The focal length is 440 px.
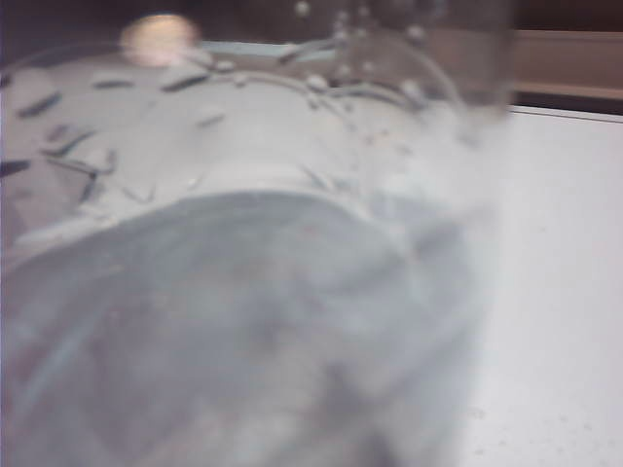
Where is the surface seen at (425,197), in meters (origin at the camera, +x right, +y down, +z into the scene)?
(0.080, -0.026, 0.324)

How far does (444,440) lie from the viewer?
0.171m

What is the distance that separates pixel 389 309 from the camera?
0.759 ft

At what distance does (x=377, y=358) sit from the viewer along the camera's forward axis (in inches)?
8.10

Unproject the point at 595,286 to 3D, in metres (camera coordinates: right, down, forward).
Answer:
(0.146, 0.029, 0.233)

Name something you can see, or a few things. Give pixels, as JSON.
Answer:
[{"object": "blurred bottle", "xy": [244, 293]}]

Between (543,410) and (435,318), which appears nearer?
(543,410)

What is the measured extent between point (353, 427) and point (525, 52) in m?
0.481

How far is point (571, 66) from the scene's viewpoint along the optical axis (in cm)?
48.7

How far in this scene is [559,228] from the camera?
27.8cm

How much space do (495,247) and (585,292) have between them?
0.175 feet

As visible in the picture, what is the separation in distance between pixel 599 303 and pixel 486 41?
384mm

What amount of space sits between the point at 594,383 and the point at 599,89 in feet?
1.355

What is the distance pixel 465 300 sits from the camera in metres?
0.232

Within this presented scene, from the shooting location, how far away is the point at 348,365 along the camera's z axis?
20.4cm

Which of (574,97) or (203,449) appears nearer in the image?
(203,449)

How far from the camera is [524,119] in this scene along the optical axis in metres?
0.427

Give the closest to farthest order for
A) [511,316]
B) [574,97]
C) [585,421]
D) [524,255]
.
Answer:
[585,421] < [511,316] < [524,255] < [574,97]
